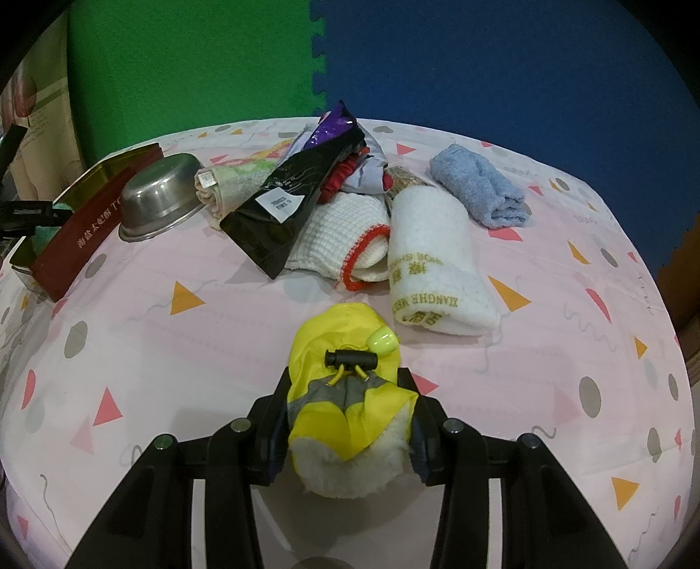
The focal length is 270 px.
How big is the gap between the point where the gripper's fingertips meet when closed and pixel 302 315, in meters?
0.043

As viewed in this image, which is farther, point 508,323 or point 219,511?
point 508,323

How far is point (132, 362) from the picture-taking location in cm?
12.3

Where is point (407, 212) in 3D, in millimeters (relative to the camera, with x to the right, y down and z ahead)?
(33, -48, 137)

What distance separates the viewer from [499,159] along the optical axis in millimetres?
316

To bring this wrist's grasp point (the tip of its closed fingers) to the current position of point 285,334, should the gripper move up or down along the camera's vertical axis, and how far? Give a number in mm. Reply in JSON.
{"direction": "up", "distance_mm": 20}

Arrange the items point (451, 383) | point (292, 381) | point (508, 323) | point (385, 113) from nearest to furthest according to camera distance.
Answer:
point (292, 381)
point (451, 383)
point (508, 323)
point (385, 113)

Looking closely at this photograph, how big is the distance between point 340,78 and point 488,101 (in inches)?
9.81

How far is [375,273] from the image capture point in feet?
0.483

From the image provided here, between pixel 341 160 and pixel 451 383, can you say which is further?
pixel 341 160

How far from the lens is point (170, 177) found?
19.0 cm

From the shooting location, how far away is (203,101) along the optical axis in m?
0.371

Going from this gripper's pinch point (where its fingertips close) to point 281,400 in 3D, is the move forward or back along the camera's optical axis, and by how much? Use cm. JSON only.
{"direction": "back", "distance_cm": 3.8}

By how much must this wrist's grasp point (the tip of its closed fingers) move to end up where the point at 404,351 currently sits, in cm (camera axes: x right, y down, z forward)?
(3.0, -1.1, 0.7)

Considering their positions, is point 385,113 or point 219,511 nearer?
point 219,511

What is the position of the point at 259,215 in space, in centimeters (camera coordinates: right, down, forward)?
(-4.5, -4.5, 12.9)

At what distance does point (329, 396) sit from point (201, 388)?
0.250 feet

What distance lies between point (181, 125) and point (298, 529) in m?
0.677

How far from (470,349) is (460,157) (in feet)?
0.660

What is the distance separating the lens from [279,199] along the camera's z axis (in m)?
0.140

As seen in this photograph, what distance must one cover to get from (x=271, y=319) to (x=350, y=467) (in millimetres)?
94

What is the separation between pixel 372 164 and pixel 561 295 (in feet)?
0.584

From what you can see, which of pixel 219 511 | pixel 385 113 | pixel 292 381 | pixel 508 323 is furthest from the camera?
pixel 385 113

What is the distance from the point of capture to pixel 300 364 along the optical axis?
4.17 inches

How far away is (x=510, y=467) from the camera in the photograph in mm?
60

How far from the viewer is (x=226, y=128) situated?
1.238 feet

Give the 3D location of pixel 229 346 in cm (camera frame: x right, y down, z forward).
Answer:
(-6.3, 2.4, 13.4)
